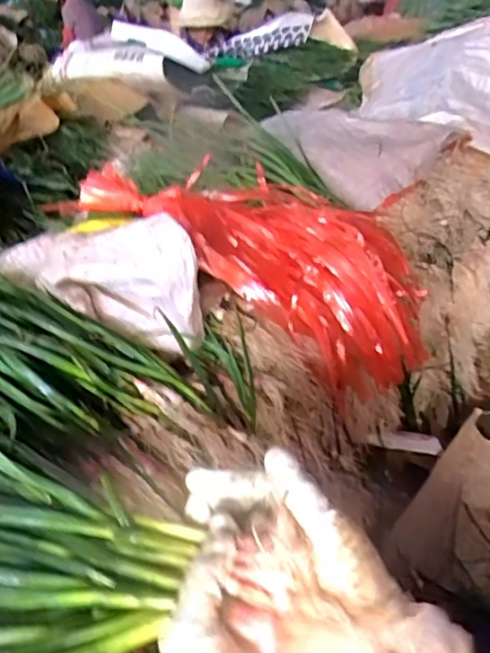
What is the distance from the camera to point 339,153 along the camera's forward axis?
1007mm

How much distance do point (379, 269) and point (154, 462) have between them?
0.440 metres

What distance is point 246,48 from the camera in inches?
73.87

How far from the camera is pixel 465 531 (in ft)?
3.384

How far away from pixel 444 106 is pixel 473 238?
28.9cm

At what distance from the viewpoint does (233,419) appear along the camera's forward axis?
2.143ft

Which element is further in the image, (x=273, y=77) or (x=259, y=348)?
(x=273, y=77)

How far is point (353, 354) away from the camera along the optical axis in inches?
31.49

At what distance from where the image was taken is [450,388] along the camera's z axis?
1319 mm

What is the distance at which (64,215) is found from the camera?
908 mm

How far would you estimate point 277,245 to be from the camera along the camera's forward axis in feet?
2.700

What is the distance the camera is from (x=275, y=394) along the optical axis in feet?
2.165

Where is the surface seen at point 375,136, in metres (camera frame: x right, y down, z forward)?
(0.241, -0.351, 1.039)

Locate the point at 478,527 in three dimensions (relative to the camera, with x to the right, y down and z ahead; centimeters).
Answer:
(42.5, 36.5, 103.9)

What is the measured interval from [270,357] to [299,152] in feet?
1.547

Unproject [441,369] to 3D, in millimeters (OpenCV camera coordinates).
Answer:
(432, 95, 1252)

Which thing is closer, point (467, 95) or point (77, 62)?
point (467, 95)

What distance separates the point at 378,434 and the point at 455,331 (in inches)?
11.28

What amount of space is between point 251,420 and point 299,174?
0.456 metres

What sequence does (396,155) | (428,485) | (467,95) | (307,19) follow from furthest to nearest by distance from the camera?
(307,19) > (467,95) > (428,485) > (396,155)

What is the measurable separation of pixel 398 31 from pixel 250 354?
221.4 cm

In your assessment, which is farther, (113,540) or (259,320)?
(259,320)

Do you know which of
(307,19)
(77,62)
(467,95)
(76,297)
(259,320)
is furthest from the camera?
(307,19)
